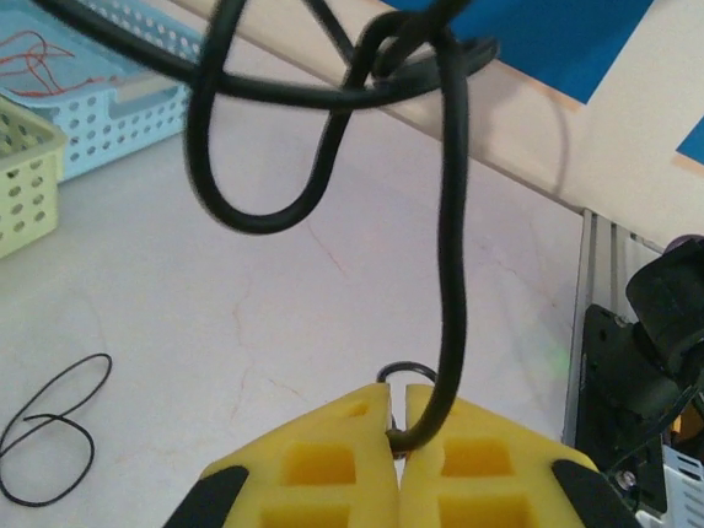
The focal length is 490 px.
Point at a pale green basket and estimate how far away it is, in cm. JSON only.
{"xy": [30, 141], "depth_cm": 32.0}
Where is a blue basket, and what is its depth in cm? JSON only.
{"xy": [114, 107], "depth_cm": 37.9}
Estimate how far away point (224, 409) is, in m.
0.30
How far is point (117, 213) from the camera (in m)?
0.38
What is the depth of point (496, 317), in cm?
44.8
